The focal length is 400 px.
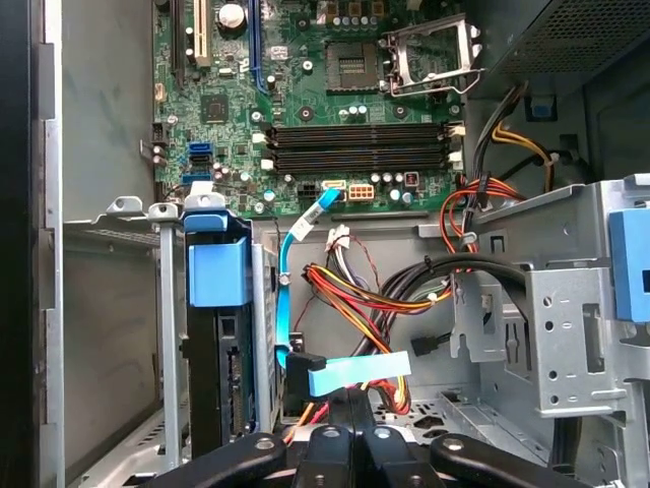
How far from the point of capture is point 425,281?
276 millimetres

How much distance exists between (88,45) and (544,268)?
292 mm

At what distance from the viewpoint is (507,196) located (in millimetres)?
274

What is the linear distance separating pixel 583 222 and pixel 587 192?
0.53 inches

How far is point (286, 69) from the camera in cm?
32.1

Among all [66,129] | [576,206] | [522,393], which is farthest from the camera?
[522,393]

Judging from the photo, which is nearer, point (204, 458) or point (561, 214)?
point (204, 458)

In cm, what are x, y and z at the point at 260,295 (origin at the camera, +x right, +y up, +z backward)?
(-2.9, -2.1, -18.0)

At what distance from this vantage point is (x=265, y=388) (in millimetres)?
177

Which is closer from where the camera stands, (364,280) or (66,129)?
(66,129)

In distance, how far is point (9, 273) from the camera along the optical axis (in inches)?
5.95

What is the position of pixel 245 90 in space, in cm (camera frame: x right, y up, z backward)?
(-6.4, 12.6, -31.9)

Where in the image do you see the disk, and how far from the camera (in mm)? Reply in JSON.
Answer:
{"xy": [218, 346], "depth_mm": 173}

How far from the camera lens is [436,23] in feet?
1.015

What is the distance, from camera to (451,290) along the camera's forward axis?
0.273 metres

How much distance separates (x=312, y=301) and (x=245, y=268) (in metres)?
0.148

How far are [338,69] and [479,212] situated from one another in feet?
0.522

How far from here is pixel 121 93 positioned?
0.897 ft
